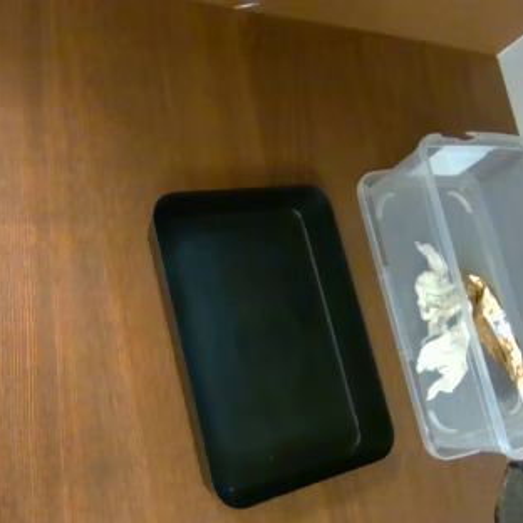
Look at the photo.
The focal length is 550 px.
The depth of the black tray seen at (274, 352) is 0.525 meters.
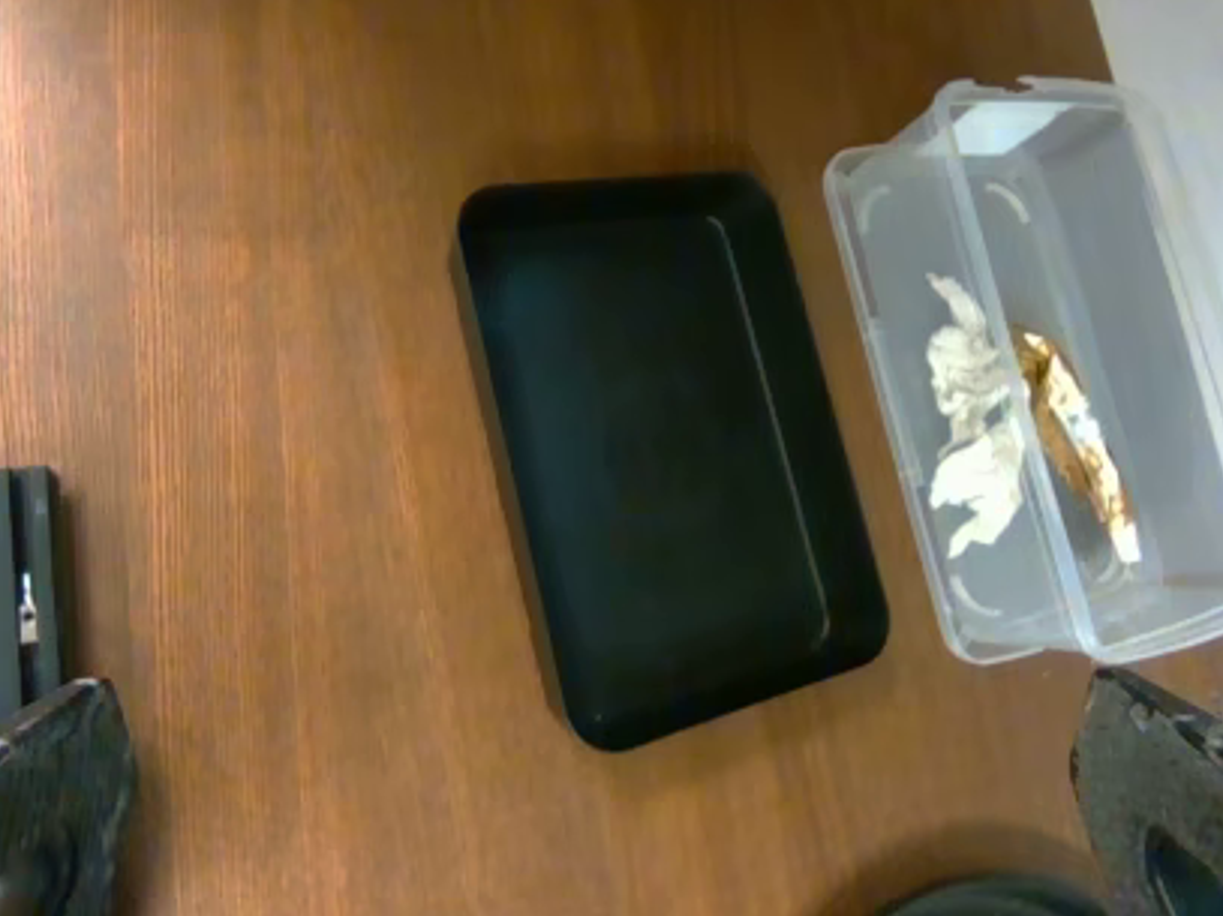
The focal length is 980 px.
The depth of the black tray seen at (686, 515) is 0.511 meters.
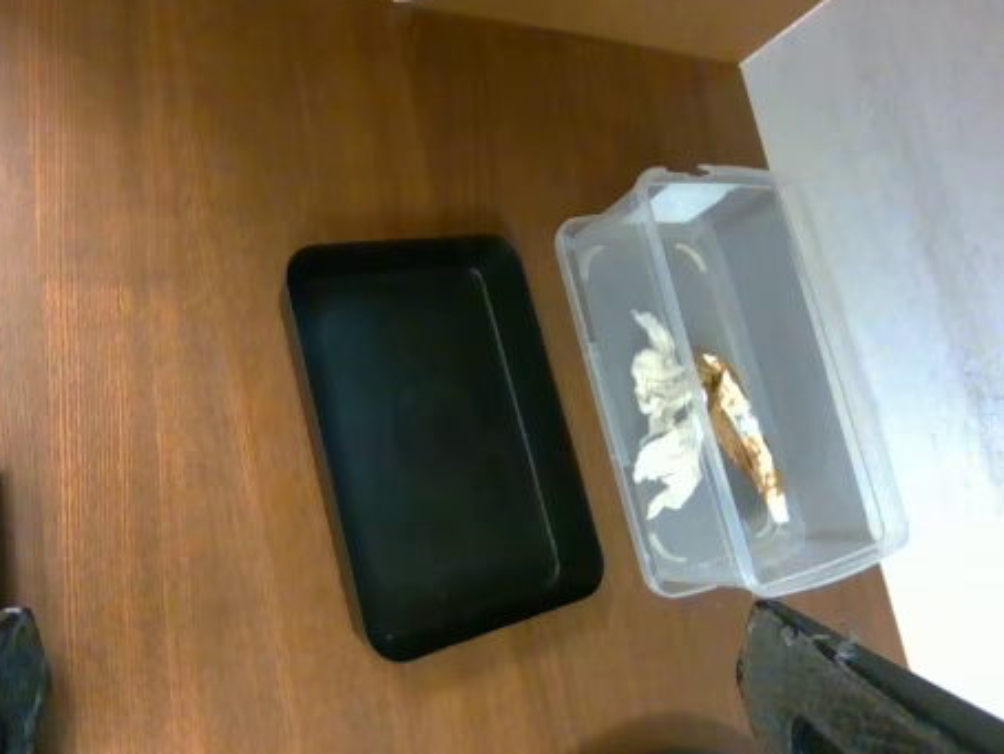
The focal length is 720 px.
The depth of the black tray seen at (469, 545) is 0.516 meters.
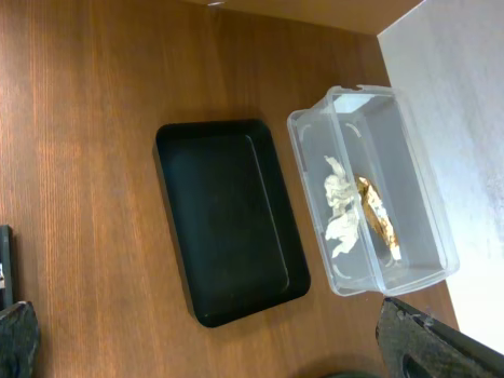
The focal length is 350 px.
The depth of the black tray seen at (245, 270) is 0.516 meters.
